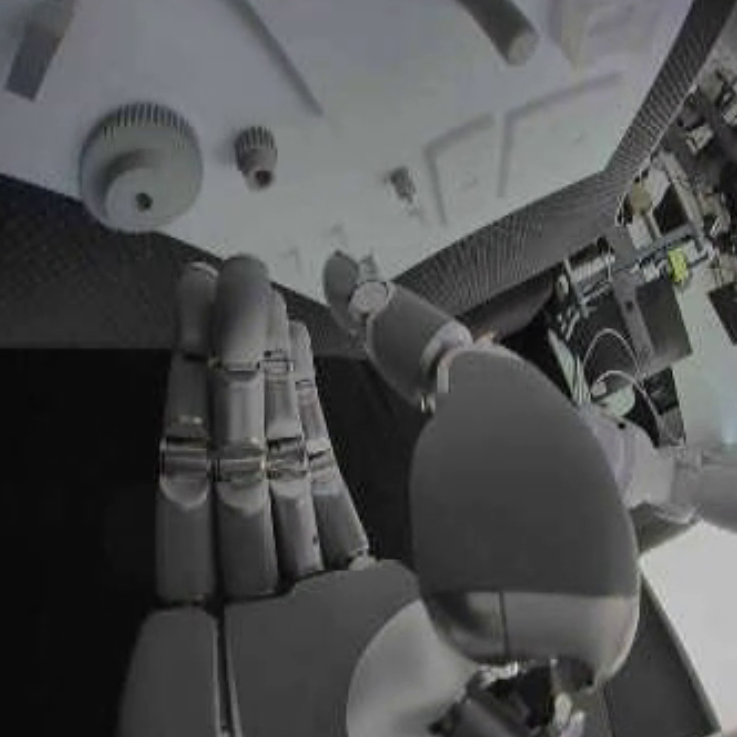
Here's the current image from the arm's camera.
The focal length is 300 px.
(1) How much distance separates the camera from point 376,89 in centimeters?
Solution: Approximately 13 centimeters.
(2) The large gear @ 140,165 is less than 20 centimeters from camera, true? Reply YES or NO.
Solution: YES.
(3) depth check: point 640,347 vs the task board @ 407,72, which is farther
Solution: Point 640,347.
